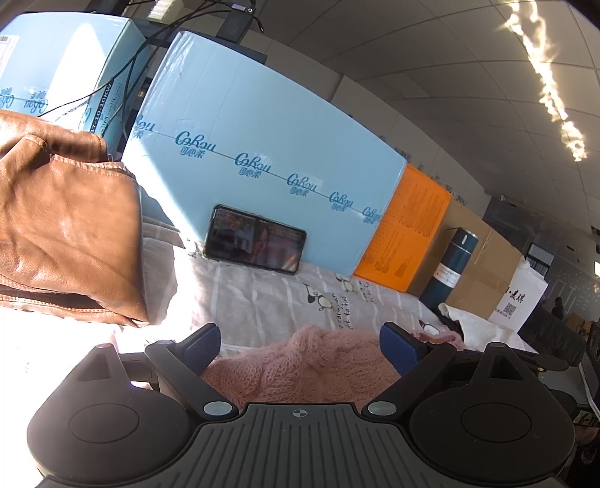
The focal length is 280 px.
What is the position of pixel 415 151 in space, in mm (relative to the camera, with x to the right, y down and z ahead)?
(2041, -1908, 4458)

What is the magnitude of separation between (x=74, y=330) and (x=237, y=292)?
0.178m

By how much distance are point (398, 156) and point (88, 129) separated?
20.57 inches

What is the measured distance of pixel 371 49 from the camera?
250.4cm

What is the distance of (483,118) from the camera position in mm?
2648

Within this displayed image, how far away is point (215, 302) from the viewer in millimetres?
264

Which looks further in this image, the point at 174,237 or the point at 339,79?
the point at 339,79

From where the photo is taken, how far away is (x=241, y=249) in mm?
391

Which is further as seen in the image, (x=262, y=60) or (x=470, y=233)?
(x=470, y=233)

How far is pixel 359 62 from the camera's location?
2.957 metres

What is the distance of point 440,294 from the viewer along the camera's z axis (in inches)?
24.59

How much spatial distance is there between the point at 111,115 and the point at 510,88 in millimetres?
3028

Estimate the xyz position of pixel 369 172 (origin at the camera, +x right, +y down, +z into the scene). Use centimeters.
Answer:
(12.1, -15.3, 47.2)

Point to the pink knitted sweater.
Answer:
(300, 364)

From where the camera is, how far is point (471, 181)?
5.086 meters

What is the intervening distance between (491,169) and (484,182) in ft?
3.350

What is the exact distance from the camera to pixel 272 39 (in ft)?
10.165

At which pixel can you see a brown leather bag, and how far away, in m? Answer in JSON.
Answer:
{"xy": [64, 233], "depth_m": 0.158}

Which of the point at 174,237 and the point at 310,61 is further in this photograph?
the point at 310,61
